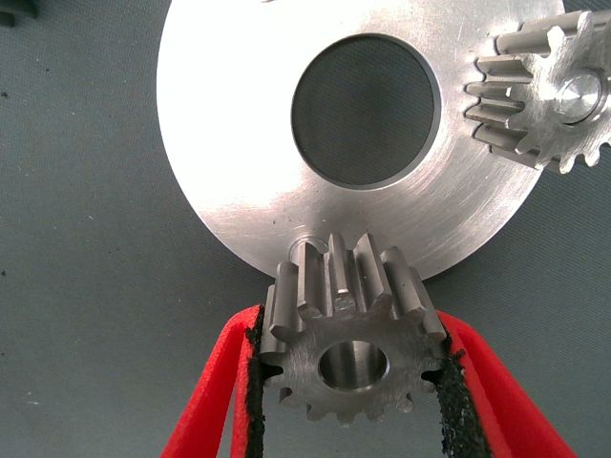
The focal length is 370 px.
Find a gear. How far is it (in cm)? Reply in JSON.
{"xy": [541, 110], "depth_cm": 9.7}
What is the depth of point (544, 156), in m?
0.102
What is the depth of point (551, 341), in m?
0.171
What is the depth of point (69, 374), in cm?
16.1
